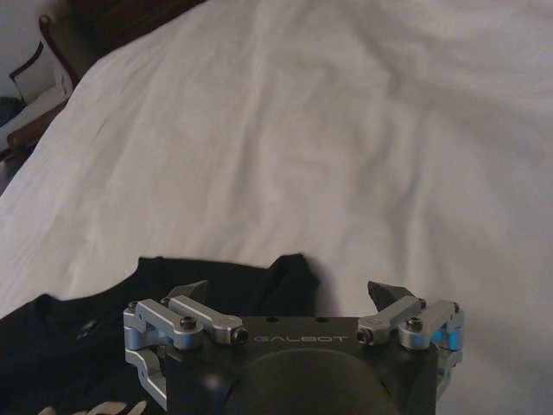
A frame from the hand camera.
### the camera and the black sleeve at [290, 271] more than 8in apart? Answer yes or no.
yes

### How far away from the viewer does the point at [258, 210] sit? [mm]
358mm

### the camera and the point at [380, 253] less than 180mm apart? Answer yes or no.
no

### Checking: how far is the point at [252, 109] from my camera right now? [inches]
18.7in

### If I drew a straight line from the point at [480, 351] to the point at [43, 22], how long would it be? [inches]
115.1in

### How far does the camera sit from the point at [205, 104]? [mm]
576mm

